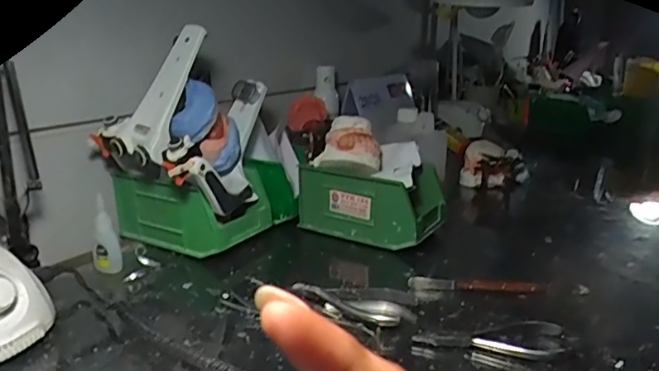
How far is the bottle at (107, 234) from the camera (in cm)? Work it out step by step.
Edges: (99, 193), (109, 274)
True size ≈ 8.6 cm
Apparent size = √((109 − 99)² + (274 − 193)²) = 82 px
Focal length ≈ 530 px
Distance from the camera = focal length × true size / apparent size = 530 × 8.6 / 82 = 55.6 cm
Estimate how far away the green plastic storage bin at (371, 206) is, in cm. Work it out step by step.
Edges: (298, 208), (445, 205)
True size ≈ 18.8 cm
Apparent size = √((445 − 298)² + (208 − 205)²) = 147 px
Distance from the camera = focal length × true size / apparent size = 530 × 18.8 / 147 = 67.8 cm
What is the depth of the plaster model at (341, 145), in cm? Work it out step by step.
Edges: (309, 163), (381, 163)
True size ≈ 8.9 cm
Apparent size = 381 − 309 = 72 px
Distance from the camera = focal length × true size / apparent size = 530 × 8.9 / 72 = 65.5 cm
